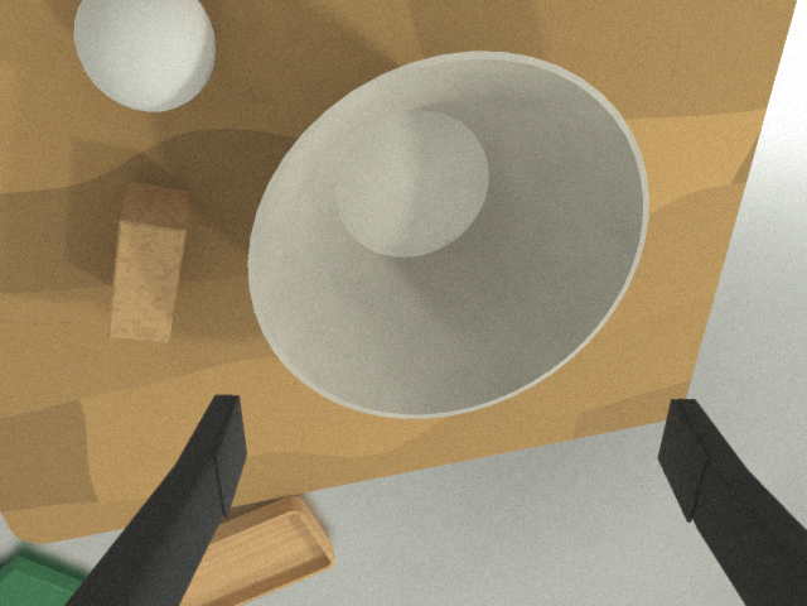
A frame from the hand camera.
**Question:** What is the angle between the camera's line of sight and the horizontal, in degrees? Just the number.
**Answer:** 54

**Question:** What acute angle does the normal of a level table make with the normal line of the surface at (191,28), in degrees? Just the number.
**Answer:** 52

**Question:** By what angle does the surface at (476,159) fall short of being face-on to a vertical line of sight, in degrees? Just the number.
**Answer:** 0

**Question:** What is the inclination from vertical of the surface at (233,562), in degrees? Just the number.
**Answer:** 90

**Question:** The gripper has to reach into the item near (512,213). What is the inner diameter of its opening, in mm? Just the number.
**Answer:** 141

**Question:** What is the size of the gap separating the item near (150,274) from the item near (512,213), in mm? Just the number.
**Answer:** 33

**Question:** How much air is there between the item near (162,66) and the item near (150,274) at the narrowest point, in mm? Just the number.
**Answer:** 37

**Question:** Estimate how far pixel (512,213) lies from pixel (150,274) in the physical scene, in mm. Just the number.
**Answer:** 150

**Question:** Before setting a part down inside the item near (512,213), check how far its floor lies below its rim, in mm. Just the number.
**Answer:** 65

